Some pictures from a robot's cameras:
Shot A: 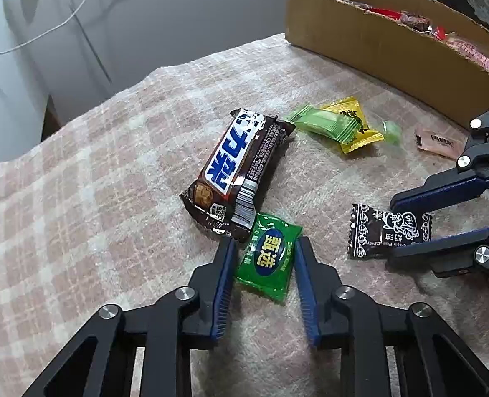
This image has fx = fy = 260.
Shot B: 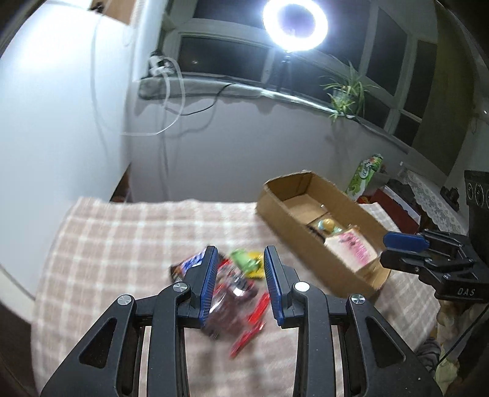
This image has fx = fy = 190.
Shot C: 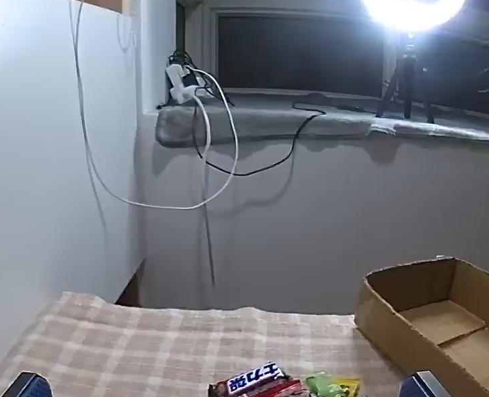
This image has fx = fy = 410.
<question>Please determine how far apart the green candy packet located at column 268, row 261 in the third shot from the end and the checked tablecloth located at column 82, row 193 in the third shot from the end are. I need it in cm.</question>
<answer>12.5 centimetres</answer>
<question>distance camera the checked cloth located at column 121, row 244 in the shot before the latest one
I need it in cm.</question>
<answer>23.4 centimetres</answer>
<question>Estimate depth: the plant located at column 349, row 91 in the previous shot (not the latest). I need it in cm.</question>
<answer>57.6 centimetres</answer>
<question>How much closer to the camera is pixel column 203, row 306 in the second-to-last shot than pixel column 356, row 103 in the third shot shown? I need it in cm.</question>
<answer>130.3 centimetres</answer>
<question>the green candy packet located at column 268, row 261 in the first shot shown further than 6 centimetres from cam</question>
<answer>yes</answer>
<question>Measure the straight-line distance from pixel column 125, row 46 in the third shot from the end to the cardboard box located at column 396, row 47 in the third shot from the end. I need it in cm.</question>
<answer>56.2 centimetres</answer>
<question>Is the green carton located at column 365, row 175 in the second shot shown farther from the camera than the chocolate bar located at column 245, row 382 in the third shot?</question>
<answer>yes</answer>
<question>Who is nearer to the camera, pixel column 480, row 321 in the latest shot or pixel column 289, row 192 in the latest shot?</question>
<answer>pixel column 480, row 321 in the latest shot</answer>
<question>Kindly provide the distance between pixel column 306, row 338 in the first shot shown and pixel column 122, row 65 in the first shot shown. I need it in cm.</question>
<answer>63.8 centimetres</answer>
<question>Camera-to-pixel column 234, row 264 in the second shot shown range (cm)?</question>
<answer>25.2 centimetres</answer>
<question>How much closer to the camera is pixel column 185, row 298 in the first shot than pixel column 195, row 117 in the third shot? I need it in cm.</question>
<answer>72.3 centimetres</answer>
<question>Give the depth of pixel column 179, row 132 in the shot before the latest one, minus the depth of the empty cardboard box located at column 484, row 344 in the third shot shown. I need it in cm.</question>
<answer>22.6 centimetres</answer>
